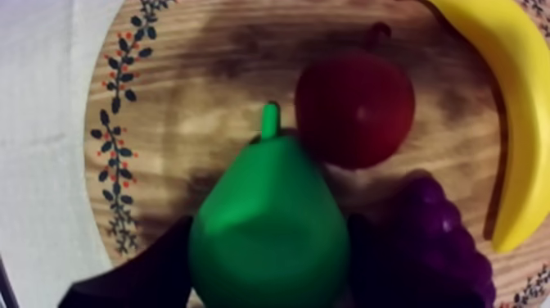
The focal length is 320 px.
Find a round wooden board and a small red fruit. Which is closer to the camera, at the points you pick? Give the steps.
Round wooden board: at (164, 107), depth ≈ 14.3 cm
Small red fruit: at (353, 107), depth ≈ 10.5 cm
Comparison: 10.5 < 14.3
Closer: small red fruit
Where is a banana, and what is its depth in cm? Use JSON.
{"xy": [515, 124], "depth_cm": 12.3}
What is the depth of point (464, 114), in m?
0.139
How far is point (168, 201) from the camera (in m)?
0.148
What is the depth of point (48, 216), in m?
0.160
